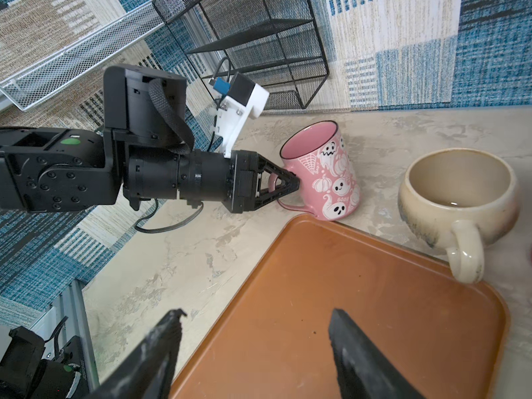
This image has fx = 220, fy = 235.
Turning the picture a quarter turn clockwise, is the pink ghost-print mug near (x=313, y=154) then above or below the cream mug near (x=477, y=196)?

Above.

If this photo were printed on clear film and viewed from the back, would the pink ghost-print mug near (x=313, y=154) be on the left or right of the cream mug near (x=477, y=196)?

Right.

